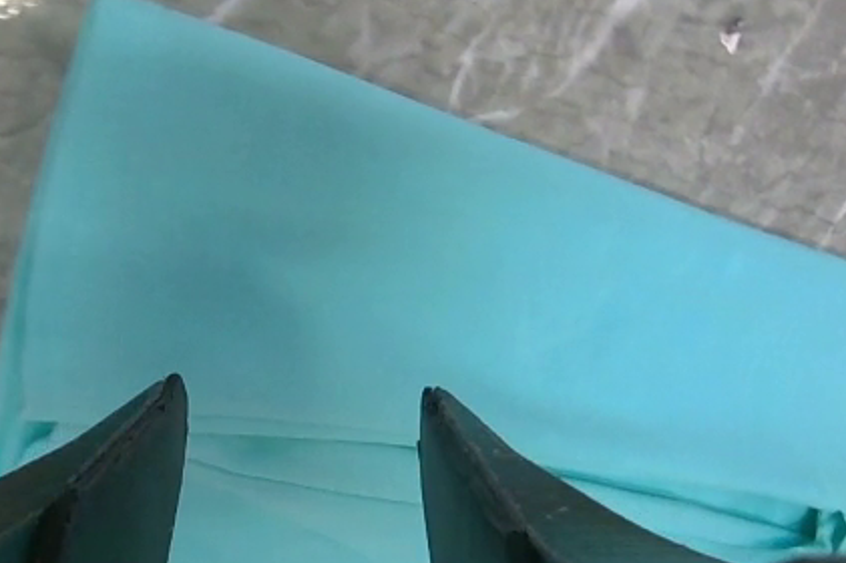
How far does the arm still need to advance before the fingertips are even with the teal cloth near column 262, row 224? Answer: 9.0 centimetres
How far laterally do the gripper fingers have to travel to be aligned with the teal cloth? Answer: left by 1.7 centimetres
